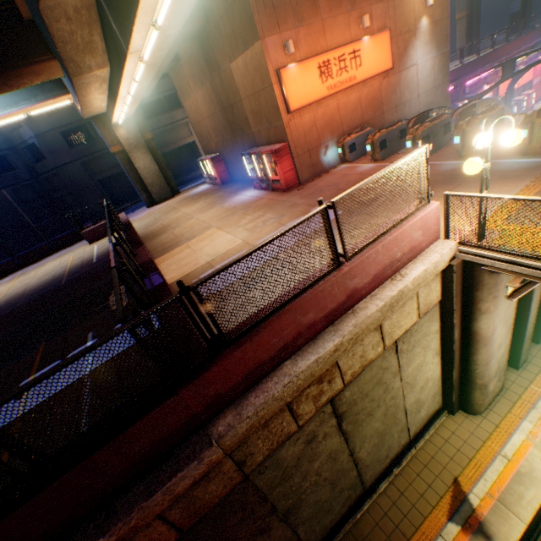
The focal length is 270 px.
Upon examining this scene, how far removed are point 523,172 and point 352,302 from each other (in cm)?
657

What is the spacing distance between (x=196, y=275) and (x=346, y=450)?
21.0ft

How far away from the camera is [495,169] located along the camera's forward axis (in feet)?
26.1

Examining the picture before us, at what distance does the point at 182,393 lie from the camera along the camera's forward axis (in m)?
3.80

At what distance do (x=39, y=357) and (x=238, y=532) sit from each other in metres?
7.10

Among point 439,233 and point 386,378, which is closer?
point 439,233

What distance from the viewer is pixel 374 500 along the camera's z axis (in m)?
7.63

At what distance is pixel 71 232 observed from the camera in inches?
809

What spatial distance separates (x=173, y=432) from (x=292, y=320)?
7.84ft

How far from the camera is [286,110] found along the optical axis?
1169 centimetres

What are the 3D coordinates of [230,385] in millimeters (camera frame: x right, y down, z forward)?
(-626, 1798, 4215)

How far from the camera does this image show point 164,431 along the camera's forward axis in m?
3.84

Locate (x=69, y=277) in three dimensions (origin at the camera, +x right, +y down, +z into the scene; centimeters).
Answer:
(-1012, 36, 1363)

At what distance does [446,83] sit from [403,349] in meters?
18.1

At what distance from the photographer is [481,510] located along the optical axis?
6.81 m

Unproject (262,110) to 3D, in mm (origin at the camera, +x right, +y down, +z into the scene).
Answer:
(-373, -7439, 12562)

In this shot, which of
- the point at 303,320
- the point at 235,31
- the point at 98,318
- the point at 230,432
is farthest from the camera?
the point at 235,31

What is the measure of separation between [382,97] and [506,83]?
75.9ft

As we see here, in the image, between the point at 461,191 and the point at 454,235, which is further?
the point at 461,191

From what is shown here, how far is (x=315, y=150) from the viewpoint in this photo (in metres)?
13.1

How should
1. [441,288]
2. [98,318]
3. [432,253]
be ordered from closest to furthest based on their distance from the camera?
[432,253] < [441,288] < [98,318]

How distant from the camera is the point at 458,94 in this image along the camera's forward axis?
22.5 metres
